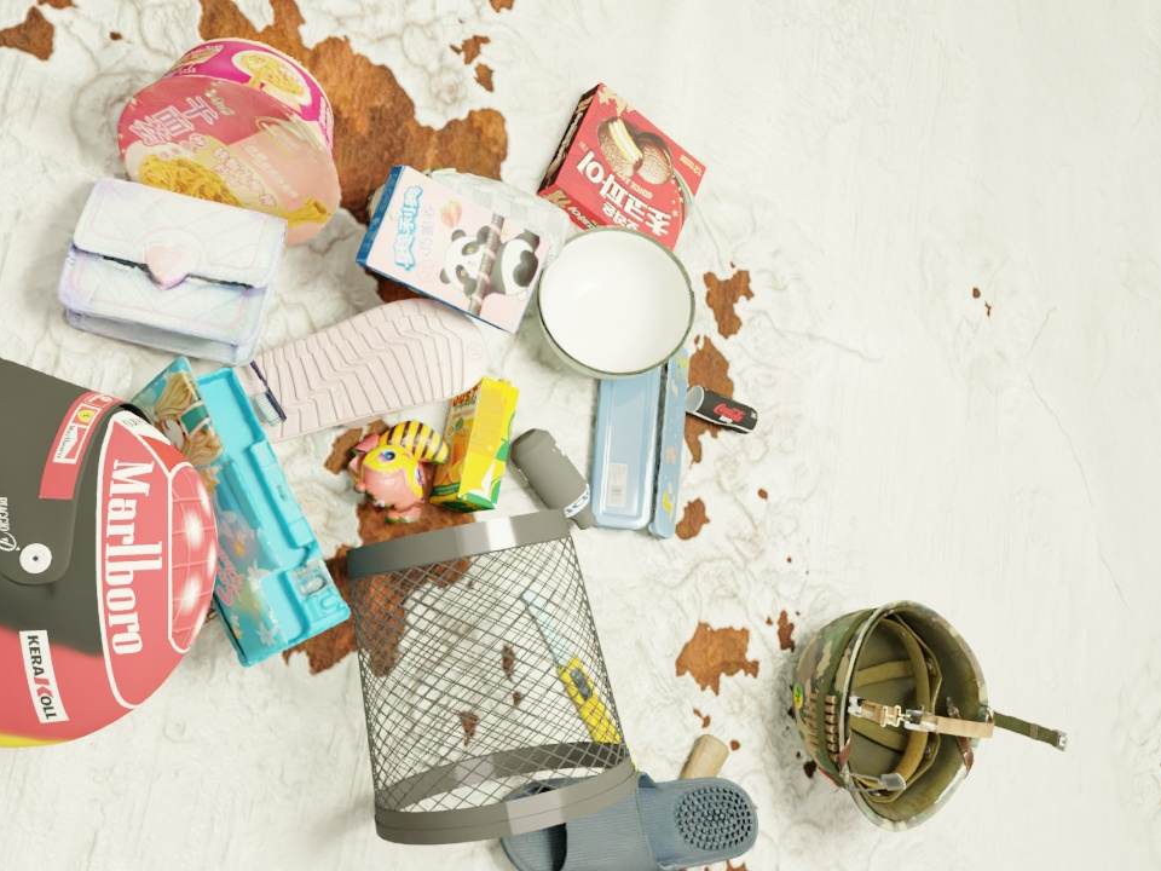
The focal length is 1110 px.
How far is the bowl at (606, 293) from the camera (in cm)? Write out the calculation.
Edges: (536, 302), (695, 302)
Physical size across the view ≈ 15.6 cm
Apparent size = 695 − 536 = 159 px
Distance from the camera = focal length × physical size ÷ apparent size = 1110 × 15.6 ÷ 159 = 108.9 cm
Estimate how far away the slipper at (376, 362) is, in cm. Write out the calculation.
Edges: (247, 396), (483, 334)
Physical size across the view ≈ 21.4 cm
Apparent size = √((483 − 247)² + (396 − 334)²) = 244 px
Distance from the camera = focal length × physical size ÷ apparent size = 1110 × 21.4 ÷ 244 = 97.4 cm
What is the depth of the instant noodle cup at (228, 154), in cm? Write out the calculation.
Edges: (125, 105), (341, 194)
Physical size across the view ≈ 18.9 cm
Apparent size = √((341 − 125)² + (194 − 105)²) = 234 px
Distance from the camera = focal length × physical size ÷ apparent size = 1110 × 18.9 ÷ 234 = 89.7 cm
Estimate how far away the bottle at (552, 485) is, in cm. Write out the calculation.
Edges: (520, 435), (591, 527)
Physical size across the view ≈ 11.2 cm
Apparent size = √((591 − 520)² + (527 − 435)²) = 116 px
Distance from the camera = focal length × physical size ÷ apparent size = 1110 × 11.2 ÷ 116 = 107.2 cm
